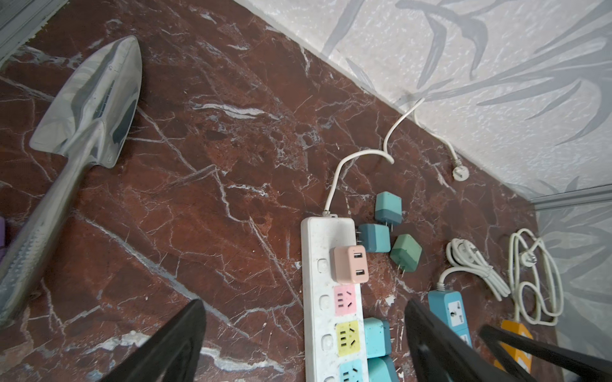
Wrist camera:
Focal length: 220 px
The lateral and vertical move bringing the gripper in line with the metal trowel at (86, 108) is 23.2 centimetres left and 5.7 centimetres up.
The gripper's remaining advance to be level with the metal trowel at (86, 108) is 17.8 centimetres.
